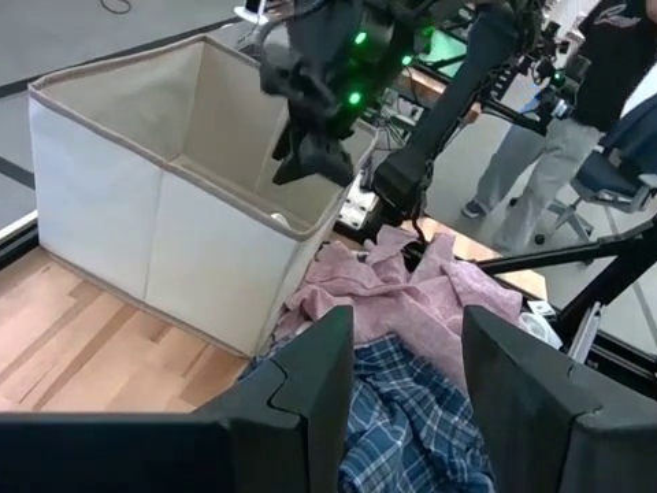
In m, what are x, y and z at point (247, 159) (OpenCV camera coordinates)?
(-0.129, -0.140, 0.733)

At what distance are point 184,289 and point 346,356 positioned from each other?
17.42 inches

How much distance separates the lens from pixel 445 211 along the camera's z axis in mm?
2690

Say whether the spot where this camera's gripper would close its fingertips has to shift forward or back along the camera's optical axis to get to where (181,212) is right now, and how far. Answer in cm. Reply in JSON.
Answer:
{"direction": "forward", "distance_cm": 33.2}

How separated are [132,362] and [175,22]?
358.0 centimetres

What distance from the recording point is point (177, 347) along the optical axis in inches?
20.43

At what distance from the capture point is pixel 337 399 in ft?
0.266

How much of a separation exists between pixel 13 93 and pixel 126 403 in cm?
231.6

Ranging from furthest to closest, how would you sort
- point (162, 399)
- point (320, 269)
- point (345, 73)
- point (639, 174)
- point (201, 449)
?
point (639, 174), point (320, 269), point (162, 399), point (345, 73), point (201, 449)

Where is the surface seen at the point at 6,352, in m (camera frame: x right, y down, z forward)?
(-0.308, 0.102, 0.455)

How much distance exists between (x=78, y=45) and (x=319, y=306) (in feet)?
9.345

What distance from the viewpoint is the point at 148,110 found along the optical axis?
0.606 metres

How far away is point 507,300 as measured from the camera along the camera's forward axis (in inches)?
24.55

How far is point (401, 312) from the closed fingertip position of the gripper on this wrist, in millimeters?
472

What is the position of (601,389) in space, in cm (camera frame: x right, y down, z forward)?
(4.0, 2.1, 6.1)

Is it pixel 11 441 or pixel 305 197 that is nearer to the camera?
pixel 11 441

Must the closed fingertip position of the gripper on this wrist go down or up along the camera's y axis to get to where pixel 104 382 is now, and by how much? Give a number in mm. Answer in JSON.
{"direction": "down", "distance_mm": 117}

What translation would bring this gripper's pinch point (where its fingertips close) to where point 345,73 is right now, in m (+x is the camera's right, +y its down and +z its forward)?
(-0.005, -0.179, 0.299)

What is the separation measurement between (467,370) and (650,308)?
3371mm

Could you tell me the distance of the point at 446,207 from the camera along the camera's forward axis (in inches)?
107.26

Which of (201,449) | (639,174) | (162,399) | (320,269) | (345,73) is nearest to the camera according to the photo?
(201,449)

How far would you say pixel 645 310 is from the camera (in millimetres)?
2683

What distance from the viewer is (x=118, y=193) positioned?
17.91 inches

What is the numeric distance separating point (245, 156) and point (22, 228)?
1.031 ft

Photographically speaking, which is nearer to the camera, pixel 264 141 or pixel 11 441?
pixel 11 441

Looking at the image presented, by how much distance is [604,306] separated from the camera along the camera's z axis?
688mm

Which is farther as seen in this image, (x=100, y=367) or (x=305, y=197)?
(x=305, y=197)
